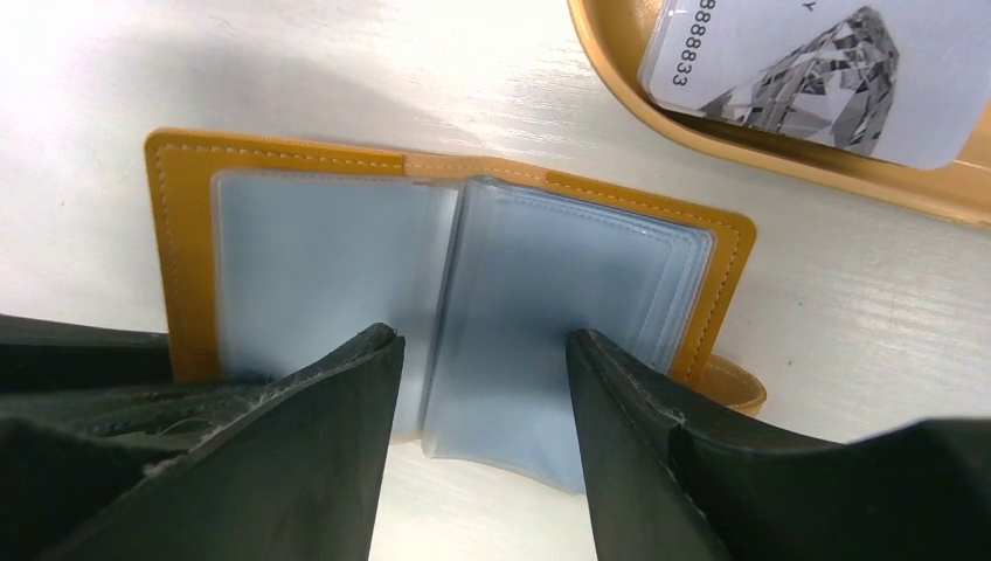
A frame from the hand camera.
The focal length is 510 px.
Measured at the fingertips, my distance to the orange tray seen at (948, 192) is 12 cm.
Measured against the claw, the silvery card seen at (858, 76) lies right.
